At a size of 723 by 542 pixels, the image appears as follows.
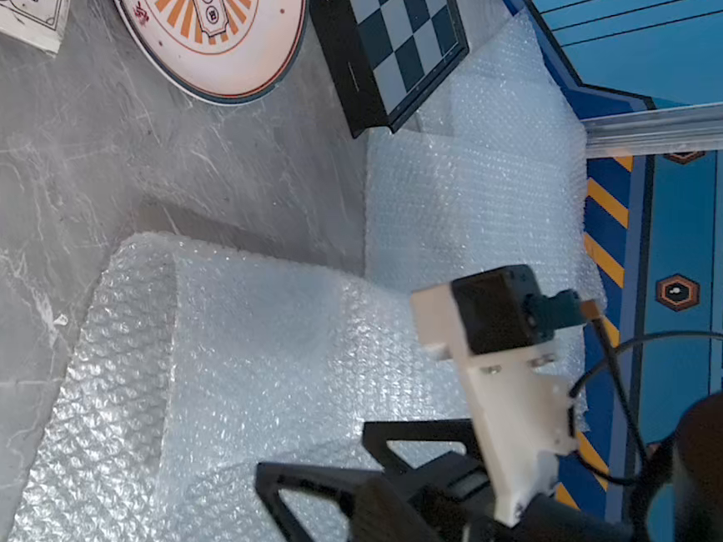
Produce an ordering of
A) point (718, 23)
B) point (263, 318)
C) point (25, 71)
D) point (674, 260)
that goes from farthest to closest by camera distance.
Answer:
1. point (674, 260)
2. point (718, 23)
3. point (263, 318)
4. point (25, 71)

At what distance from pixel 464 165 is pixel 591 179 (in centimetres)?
43.8

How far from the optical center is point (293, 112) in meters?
0.422

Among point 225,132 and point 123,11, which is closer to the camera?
point 123,11

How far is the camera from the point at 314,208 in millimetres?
448

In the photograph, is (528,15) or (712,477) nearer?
(712,477)

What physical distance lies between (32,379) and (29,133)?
0.397ft

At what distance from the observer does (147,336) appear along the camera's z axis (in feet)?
1.055

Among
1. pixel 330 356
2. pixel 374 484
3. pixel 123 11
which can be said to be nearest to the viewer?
pixel 374 484

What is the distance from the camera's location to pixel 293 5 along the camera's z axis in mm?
397

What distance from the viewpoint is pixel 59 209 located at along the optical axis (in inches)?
10.53

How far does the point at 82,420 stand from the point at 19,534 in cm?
5.9

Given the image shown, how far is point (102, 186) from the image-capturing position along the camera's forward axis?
0.947 ft

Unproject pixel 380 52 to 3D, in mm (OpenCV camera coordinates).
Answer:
(13, -160, 450)

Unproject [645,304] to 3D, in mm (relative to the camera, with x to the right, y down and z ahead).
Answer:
(344, 32, 904)

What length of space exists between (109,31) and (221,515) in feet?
0.982

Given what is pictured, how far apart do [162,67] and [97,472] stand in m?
0.219

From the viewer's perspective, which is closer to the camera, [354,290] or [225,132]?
[225,132]

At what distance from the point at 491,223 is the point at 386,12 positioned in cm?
29.0

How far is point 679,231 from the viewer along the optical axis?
91.5 centimetres

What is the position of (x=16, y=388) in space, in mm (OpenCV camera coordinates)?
(-173, 59, 257)

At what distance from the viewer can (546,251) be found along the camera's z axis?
77.9 cm

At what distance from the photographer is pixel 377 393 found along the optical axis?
0.528 m
